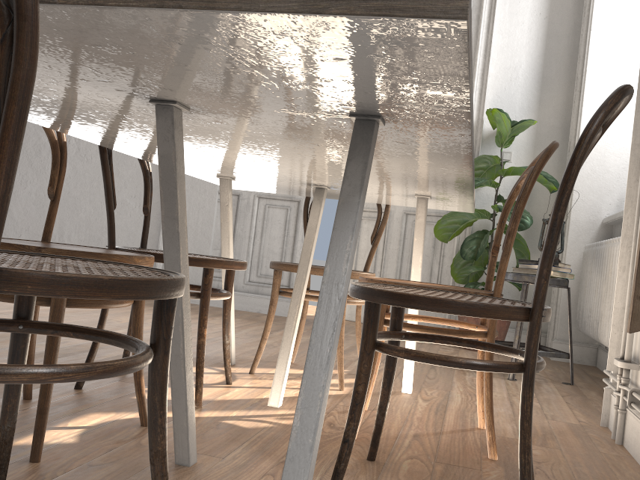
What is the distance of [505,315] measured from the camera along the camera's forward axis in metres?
1.25

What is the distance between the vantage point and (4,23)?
0.68 meters

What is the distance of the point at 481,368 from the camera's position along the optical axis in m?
1.25

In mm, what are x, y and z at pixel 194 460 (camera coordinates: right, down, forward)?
(-282, 497, 1501)

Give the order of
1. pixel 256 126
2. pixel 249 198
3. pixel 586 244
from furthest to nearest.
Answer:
pixel 249 198 → pixel 586 244 → pixel 256 126

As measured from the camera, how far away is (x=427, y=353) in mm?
1277

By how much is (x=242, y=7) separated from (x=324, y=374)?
0.52m

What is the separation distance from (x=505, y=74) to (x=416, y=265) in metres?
2.82

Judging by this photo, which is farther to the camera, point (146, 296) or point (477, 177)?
point (477, 177)

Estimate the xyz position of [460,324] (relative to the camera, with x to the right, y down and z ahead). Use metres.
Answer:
(0.46, 0.28, 2.15)

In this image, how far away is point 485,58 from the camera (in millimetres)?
4752

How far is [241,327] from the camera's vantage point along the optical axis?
407cm

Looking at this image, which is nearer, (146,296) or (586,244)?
(146,296)

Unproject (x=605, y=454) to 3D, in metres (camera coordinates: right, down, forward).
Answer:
(0.86, 0.65, 1.99)

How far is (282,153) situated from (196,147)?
251 millimetres

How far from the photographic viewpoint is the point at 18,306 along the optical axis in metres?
1.11

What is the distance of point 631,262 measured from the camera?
222 centimetres

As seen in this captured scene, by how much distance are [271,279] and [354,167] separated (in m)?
4.05

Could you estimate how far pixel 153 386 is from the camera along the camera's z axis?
3.28 ft

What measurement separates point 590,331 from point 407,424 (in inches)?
74.9

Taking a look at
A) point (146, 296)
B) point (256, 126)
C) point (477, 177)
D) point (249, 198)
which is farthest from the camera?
point (249, 198)

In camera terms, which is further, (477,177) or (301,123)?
(477,177)

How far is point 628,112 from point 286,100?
3741 millimetres
